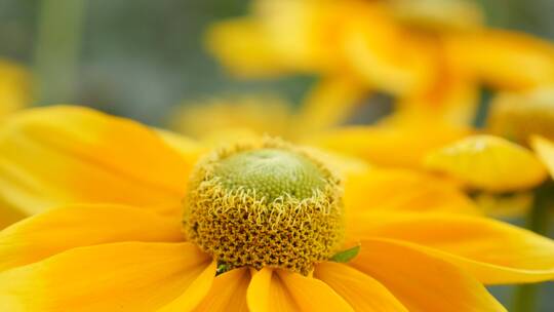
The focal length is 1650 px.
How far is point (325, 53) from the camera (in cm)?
31.0
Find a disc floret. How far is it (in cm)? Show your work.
Position in the image: (264, 207)
Opposite edges: (186, 197), (342, 218)
Span in the image = √((342 − 186)² + (218 − 197)²) = 157 px
Actual span ≈ 1.9 cm
Distance from the camera = focal length × actual span / span in the image = 1650 × 1.9 / 157 = 20.0 cm
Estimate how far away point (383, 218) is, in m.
0.212
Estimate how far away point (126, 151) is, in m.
0.221
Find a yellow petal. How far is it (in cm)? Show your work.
Position in the image: (389, 142)
Opposite edges: (313, 142), (467, 133)
Span in the image = √((467 − 313)² + (142 − 133)²) = 154 px
Actual span ≈ 2.3 cm
Distance from the camera = focal length × actual span / span in the image = 1650 × 2.3 / 154 = 24.6 cm
